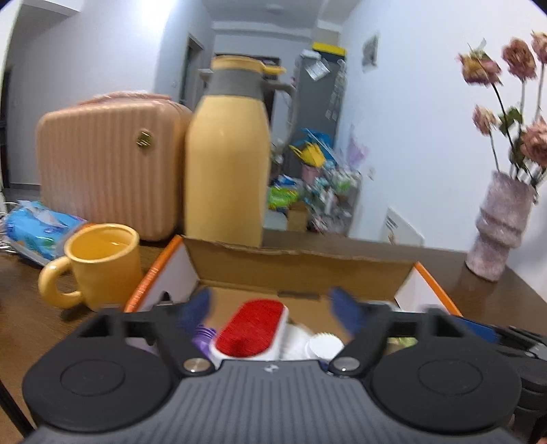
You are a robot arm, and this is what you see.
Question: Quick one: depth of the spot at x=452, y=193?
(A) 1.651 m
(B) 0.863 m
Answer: (B) 0.863 m

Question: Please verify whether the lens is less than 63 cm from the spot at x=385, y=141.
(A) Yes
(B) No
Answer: (B) No

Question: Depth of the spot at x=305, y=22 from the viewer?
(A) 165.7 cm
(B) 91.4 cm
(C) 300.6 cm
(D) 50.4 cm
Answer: (C) 300.6 cm

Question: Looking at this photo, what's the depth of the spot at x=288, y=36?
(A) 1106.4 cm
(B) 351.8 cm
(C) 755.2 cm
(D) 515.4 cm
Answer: (B) 351.8 cm

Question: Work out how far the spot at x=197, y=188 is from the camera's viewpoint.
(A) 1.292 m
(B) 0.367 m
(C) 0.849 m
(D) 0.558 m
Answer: (B) 0.367 m

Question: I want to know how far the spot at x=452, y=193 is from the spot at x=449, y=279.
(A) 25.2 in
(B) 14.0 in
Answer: (A) 25.2 in

